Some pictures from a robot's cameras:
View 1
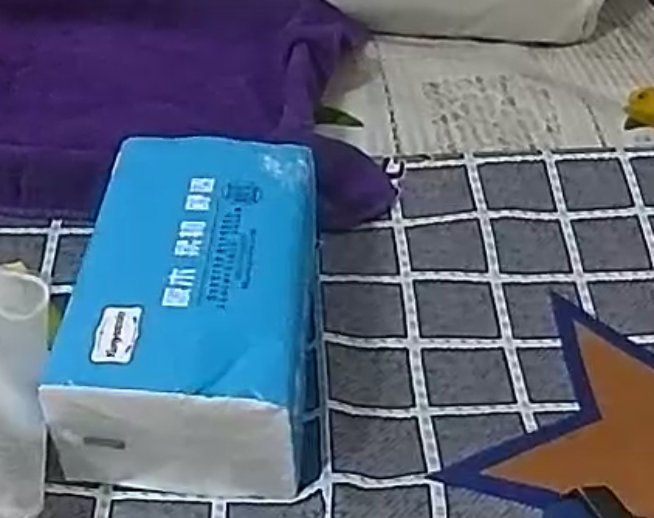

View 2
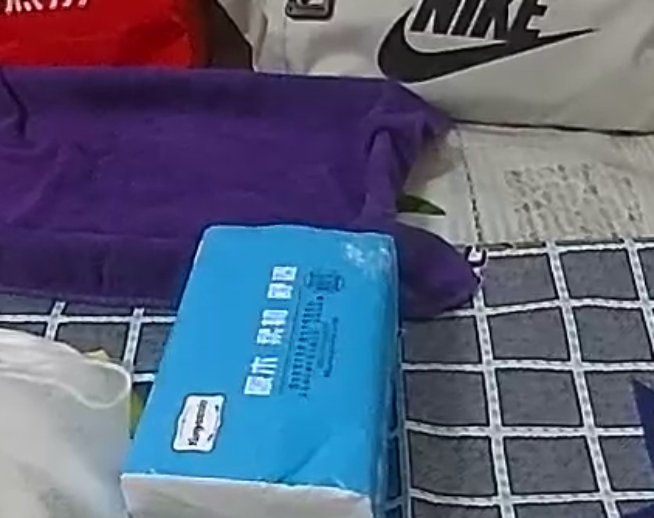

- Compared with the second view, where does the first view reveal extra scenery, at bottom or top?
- Bottom.
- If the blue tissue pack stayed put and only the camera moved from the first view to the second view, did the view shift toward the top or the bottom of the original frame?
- The top.
